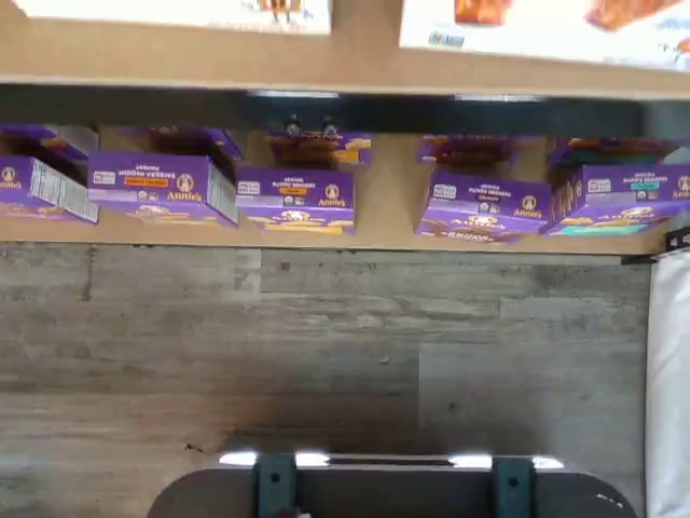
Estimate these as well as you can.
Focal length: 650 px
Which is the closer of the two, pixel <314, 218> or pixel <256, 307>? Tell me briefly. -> Pixel <314, 218> is the nearer one.
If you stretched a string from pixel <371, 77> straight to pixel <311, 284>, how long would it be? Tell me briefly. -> Just about 72.6 cm.
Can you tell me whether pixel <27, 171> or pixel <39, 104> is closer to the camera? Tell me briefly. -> Pixel <39, 104> is closest.
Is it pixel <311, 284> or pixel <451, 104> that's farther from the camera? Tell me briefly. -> It would be pixel <311, 284>.
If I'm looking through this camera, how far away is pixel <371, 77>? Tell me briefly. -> It's about 29.4 cm away.
